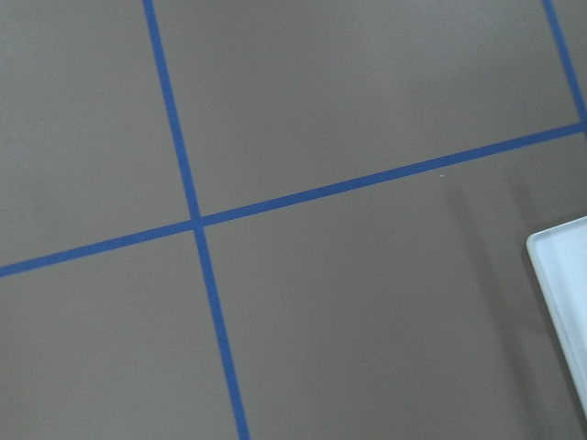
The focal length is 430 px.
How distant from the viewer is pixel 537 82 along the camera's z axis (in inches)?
17.86

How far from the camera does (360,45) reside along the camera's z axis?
0.443m

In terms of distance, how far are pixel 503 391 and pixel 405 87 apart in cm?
32.0

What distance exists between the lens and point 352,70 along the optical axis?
440 mm

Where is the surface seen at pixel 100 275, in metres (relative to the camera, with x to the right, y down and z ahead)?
(-0.181, 0.050, 0.400)

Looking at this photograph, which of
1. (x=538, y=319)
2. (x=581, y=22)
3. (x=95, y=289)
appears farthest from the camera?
(x=581, y=22)

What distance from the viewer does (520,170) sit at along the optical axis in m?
0.442

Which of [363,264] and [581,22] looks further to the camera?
[581,22]

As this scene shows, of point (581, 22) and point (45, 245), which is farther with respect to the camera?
point (581, 22)

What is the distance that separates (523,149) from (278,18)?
0.289 metres

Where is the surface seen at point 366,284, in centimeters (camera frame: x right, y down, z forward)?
(7.1, 6.1, 41.8)

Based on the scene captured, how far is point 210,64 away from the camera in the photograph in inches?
16.90

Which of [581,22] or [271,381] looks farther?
[581,22]

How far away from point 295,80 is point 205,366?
0.294m

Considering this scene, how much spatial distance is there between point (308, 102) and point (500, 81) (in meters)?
0.206

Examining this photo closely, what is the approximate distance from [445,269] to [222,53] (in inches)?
12.29

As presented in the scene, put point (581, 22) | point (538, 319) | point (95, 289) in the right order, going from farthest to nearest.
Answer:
point (581, 22), point (538, 319), point (95, 289)

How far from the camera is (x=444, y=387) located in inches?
16.25

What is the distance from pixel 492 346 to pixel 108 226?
1.279ft

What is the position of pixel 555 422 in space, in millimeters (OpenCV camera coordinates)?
(257, 197, 417)

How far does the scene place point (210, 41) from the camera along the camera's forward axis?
43.2 cm

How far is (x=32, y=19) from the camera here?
42.1 cm

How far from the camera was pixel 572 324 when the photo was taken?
426mm
